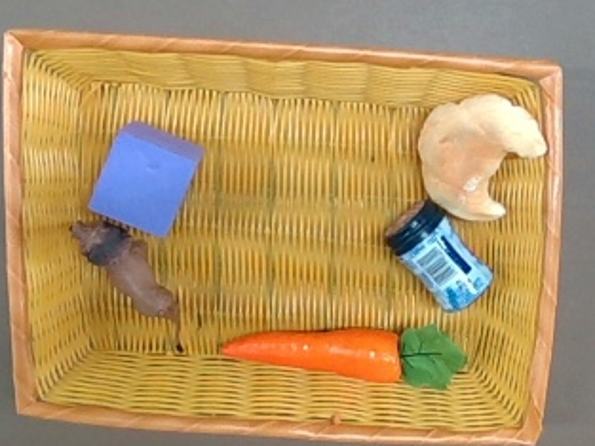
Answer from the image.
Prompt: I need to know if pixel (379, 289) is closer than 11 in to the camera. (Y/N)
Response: N

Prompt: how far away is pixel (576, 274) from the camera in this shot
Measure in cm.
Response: It's 58.7 cm away.

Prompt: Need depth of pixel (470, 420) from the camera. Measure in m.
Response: 0.559 m, roughly.

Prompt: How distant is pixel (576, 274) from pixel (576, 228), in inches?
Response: Straight line: 1.5 in.

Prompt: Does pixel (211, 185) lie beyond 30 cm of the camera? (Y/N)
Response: Y

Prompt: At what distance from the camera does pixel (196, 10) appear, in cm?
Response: Its depth is about 56.8 cm.

